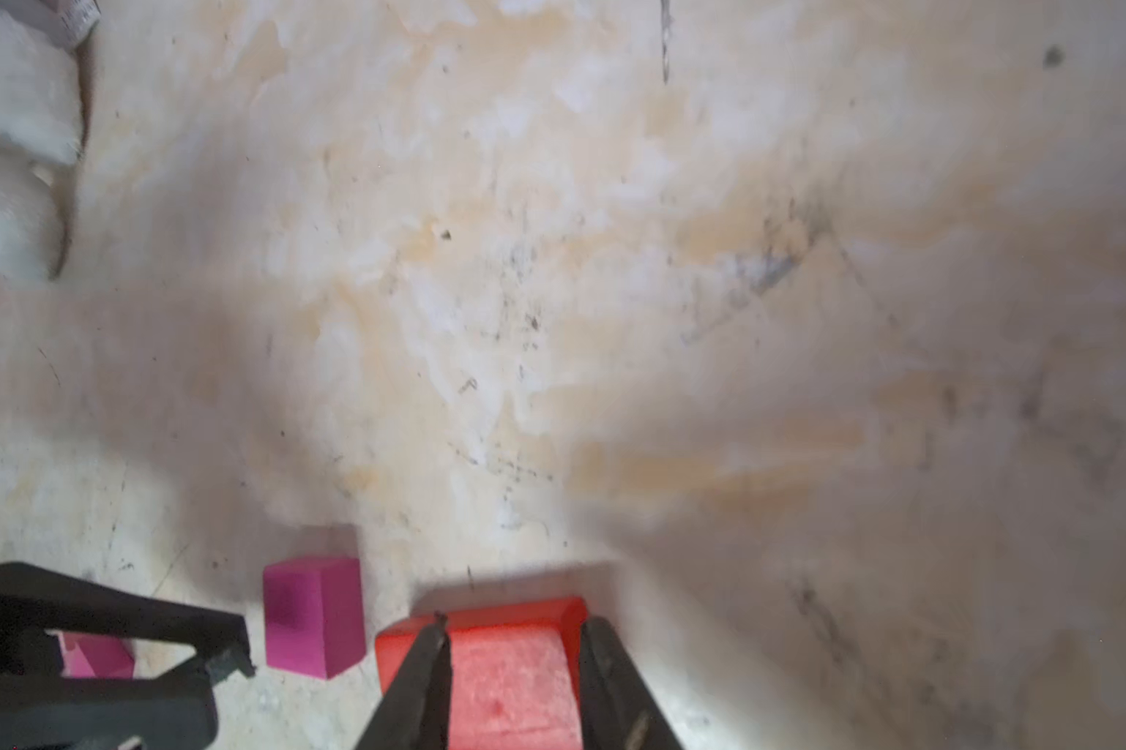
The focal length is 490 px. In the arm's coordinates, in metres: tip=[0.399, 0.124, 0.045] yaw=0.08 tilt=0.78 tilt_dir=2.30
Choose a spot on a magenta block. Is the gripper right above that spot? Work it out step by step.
Magenta block: at (315, 631)
Where the gripper would land: (550, 635)
Error right in the picture: about -0.079 m
Error up in the picture: about -0.013 m
Picture right, in the arm's axes = (cos(yaw), sin(yaw)) = (cos(0.08), sin(0.08)) = (0.997, 0.080)
Picture up, in the arm's axes = (-sin(yaw), cos(yaw)) = (-0.080, 0.997)
Move = error right * picture right + error up * picture up = -0.079 * (0.997, 0.080) + (-0.013) * (-0.080, 0.997) = (-0.078, -0.019) m
Goal = tip + move = (0.399, 0.124) + (-0.078, -0.019) = (0.321, 0.105) m
Length of the move = sqrt((-0.078)^2 + (-0.019)^2) = 0.080 m
Lined up (within 0.02 m)? 0.080 >= 0.02, so no
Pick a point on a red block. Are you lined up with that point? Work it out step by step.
Red block: at (515, 647)
Where the gripper would land: (550, 635)
Error right in the picture: about -0.008 m
Error up in the picture: about -0.003 m
Picture right, in the arm's axes = (cos(yaw), sin(yaw)) = (cos(0.08), sin(0.08)) = (0.997, 0.080)
Picture up, in the arm's axes = (-sin(yaw), cos(yaw)) = (-0.080, 0.997)
Move = error right * picture right + error up * picture up = -0.008 * (0.997, 0.080) + (-0.003) * (-0.080, 0.997) = (-0.008, -0.004) m
Goal = tip + move = (0.399, 0.124) + (-0.008, -0.004) = (0.391, 0.120) m
Length of the move = sqrt((-0.008)^2 + (-0.004)^2) = 0.009 m
Lined up (within 0.02 m)? 0.009 < 0.02, so yes
